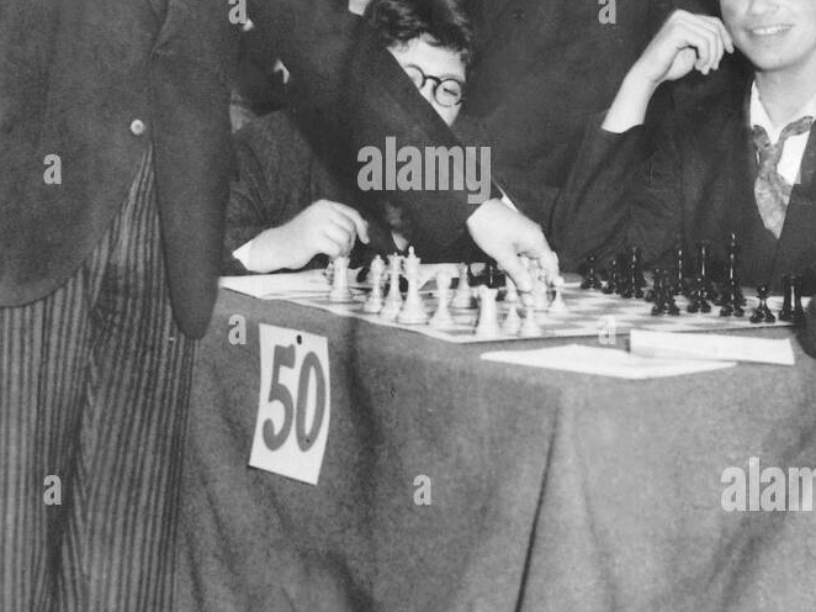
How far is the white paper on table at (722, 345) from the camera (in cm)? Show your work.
Edge pixels: (628, 342), (795, 349)
Actual size ≈ 22.3 cm
Apparent size = √((795 − 628)² + (349 − 342)²) = 167 px
Focal length ≈ 1950 px
Depth = focal length × actual size / apparent size = 1950 × 22.3 / 167 = 260.4 cm
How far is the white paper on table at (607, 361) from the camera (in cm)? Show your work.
Edge pixels: (482, 357), (734, 365)
Actual size ≈ 32.7 cm
Apparent size = √((734 − 482)² + (365 − 357)²) = 252 px
Depth = focal length × actual size / apparent size = 1950 × 32.7 / 252 = 253.0 cm
